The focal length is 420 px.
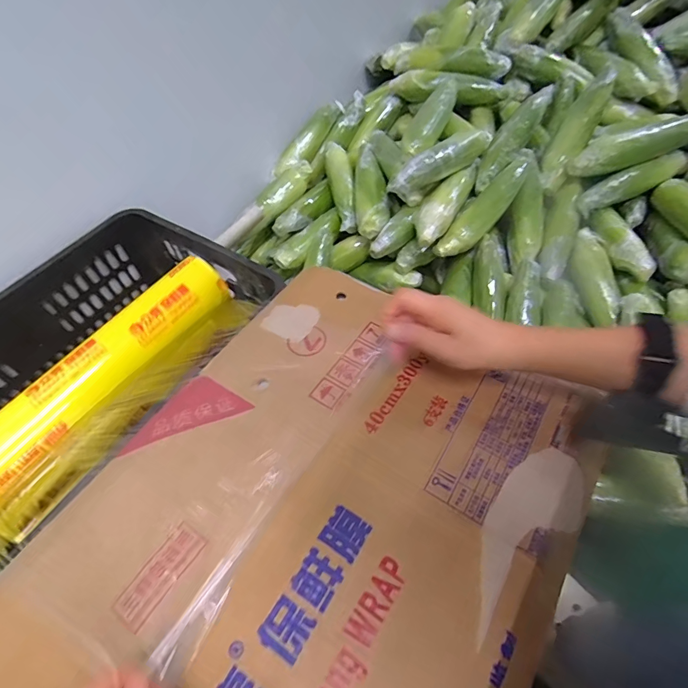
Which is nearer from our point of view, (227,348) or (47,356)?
(227,348)

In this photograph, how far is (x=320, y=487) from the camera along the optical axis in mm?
367

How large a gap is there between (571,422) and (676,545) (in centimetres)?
40.6

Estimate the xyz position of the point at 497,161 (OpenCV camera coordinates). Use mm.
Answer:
(297, -354, 806)

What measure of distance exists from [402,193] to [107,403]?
578 millimetres

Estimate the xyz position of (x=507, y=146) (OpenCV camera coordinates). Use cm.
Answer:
(31.8, -38.4, 80.8)

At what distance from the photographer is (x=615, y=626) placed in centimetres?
47.0

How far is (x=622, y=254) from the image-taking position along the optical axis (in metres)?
0.714

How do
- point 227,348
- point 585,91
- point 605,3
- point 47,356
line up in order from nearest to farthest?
point 227,348 → point 47,356 → point 585,91 → point 605,3

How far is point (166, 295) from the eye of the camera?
1.882 ft

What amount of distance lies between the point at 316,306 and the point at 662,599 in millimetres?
657

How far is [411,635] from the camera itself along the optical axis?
304 millimetres

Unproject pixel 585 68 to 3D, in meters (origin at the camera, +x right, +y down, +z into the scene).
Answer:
(0.517, -0.591, 0.891)

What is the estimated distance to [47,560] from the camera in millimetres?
340

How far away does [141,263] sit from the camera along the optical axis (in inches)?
28.74

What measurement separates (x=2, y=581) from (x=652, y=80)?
48.78 inches

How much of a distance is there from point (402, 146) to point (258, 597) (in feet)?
2.577

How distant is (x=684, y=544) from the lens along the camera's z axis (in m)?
0.604

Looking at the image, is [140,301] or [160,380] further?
[140,301]

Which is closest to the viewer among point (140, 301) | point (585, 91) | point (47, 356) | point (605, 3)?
point (140, 301)

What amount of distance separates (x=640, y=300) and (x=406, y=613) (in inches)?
23.94

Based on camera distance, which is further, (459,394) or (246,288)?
(246,288)

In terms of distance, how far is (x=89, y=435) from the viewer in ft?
1.535
